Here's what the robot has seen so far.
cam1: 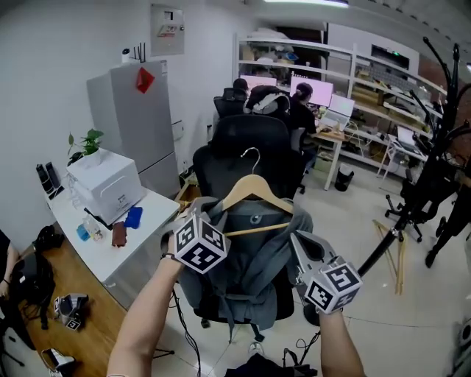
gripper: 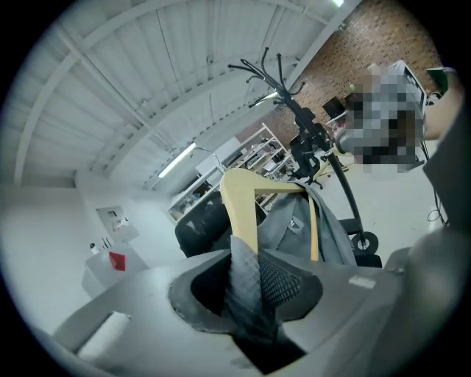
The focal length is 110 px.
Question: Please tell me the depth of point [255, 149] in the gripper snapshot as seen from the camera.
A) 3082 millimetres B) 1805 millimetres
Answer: A)

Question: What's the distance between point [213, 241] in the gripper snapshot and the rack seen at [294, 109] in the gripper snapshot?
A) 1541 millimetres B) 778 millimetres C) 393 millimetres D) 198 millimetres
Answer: B)

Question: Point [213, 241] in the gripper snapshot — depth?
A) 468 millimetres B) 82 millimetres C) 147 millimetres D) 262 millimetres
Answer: A)

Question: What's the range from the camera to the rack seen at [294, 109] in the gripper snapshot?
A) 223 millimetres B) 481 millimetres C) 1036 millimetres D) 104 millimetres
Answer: B)

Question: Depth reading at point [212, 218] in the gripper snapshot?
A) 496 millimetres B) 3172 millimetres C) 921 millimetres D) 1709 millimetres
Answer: A)

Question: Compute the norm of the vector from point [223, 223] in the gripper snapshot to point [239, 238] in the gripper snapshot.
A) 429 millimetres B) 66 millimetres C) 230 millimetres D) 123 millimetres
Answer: A)

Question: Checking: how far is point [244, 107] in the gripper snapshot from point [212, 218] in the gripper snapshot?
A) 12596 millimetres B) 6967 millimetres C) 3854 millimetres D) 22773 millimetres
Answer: C)

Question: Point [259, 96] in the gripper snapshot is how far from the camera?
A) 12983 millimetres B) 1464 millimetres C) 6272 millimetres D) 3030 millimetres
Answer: D)

